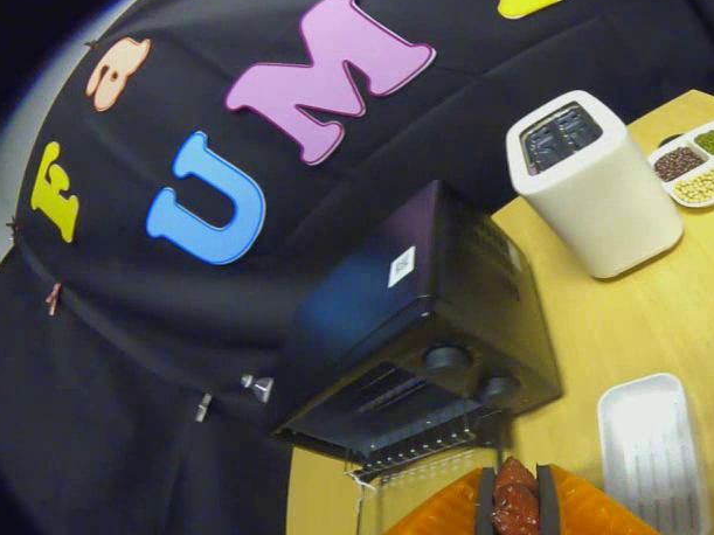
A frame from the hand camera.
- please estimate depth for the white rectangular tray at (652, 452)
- 7.1 inches.
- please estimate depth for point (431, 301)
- 10.4 inches.
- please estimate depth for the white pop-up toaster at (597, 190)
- 10.8 inches.
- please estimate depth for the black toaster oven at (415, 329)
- 10.5 inches.
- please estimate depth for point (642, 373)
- 9.9 inches.
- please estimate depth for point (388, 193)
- 31.6 inches.
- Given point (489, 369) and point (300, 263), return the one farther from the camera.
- Point (300, 263).
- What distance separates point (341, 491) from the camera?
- 21.7 inches.
